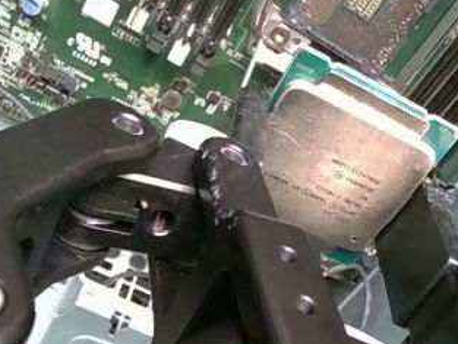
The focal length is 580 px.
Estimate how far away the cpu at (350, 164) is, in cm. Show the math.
Physical span ≈ 4.1 cm
Opposite edges: (268, 115), (407, 199)
Span in the image = √((407 − 268)² + (199 − 115)²) = 162 px
Depth = focal length × physical span / span in the image = 580 × 4.1 / 162 = 14.7 cm
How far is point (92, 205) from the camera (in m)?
0.104
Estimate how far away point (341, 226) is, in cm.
15.7
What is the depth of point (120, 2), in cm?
25.0
